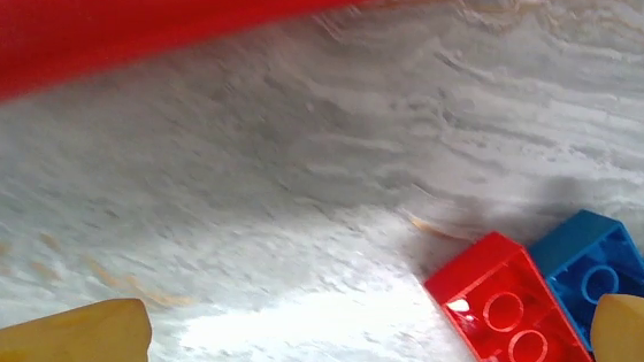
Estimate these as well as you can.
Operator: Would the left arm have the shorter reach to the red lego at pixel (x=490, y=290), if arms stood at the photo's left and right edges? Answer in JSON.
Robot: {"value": "no"}
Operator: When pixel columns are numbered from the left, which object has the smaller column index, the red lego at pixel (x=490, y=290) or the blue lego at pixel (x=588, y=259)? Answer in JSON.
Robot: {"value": "the red lego"}
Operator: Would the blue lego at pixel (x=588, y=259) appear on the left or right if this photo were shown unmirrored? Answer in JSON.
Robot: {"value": "right"}
